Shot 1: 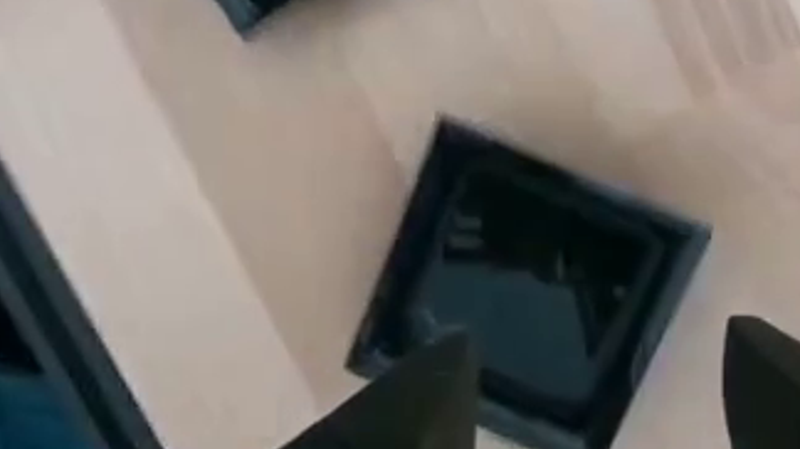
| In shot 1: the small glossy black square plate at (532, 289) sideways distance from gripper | Left 7 mm |
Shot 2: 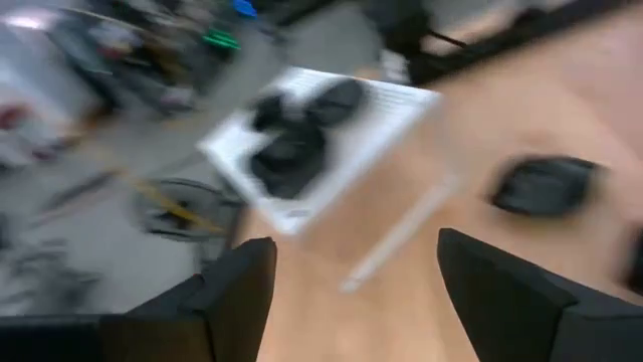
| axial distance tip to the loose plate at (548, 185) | 221 mm |
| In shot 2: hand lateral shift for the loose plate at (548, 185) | Right 223 mm |
